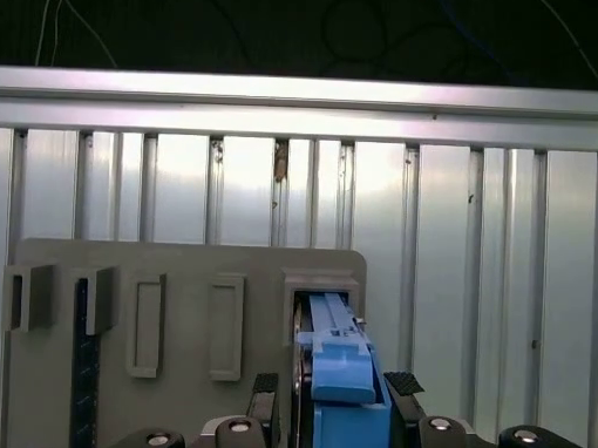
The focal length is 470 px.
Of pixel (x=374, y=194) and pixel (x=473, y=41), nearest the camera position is pixel (x=374, y=194).
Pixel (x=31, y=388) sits 27.6 cm from the camera.
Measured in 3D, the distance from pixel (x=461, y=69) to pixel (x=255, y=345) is 102.2 cm.
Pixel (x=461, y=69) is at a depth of 109.8 cm.
